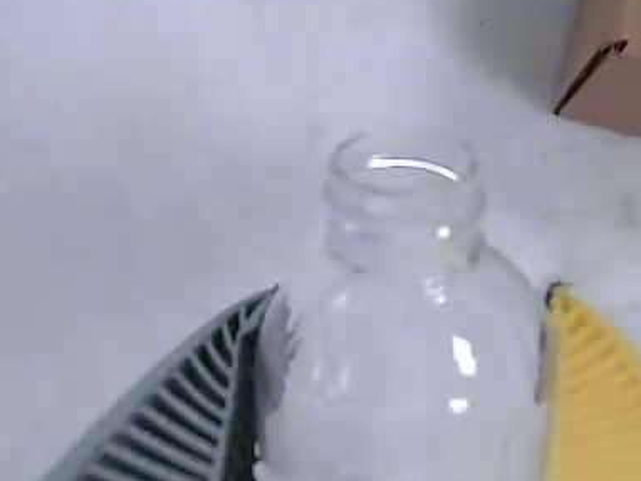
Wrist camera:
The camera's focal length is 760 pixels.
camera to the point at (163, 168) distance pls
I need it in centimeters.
It's roughly 20.6cm from the lens.
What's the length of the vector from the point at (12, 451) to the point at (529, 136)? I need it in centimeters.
Estimated: 15.6cm.
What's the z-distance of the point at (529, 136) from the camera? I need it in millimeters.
Estimated at 197mm.
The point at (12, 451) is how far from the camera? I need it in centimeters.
Somewhere near 20.2cm.
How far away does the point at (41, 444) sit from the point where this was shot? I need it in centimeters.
Its depth is about 20.1cm.
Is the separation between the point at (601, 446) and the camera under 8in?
yes
